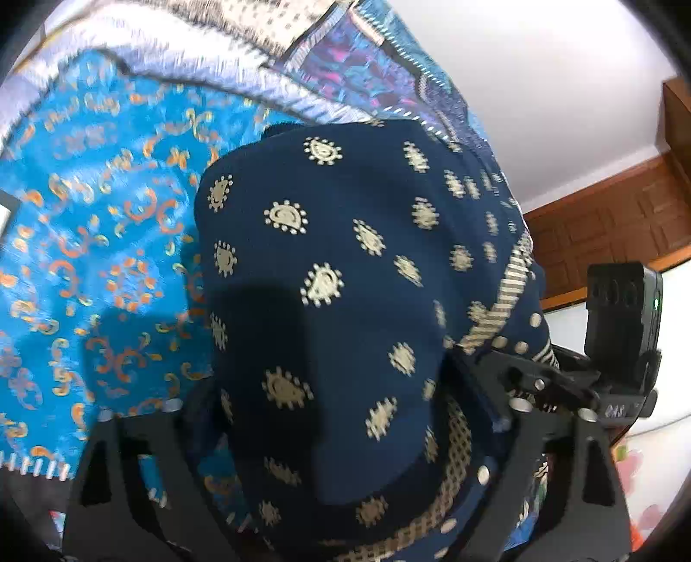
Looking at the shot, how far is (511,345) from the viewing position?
5.01 inches

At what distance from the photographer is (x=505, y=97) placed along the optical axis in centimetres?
101.6

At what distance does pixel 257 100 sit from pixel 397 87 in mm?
284

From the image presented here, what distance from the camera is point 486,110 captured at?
1.131 metres

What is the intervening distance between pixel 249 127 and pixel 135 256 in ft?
0.330

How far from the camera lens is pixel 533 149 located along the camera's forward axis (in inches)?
51.17

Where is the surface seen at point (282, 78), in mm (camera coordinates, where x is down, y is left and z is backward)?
(-155, 50, -158)

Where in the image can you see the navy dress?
[346,280]

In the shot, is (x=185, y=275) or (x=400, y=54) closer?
(x=185, y=275)

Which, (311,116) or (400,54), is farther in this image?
(400,54)

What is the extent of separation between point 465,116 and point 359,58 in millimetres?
256

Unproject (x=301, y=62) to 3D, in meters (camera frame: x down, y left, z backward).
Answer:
(-0.234, 0.049, -0.213)

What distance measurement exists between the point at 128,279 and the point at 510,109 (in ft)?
5.689

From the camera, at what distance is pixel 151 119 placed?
10.7 cm

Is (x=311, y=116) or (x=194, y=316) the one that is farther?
(x=311, y=116)

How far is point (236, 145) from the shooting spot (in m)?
0.134

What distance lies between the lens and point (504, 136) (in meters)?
1.277

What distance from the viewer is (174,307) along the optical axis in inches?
4.33
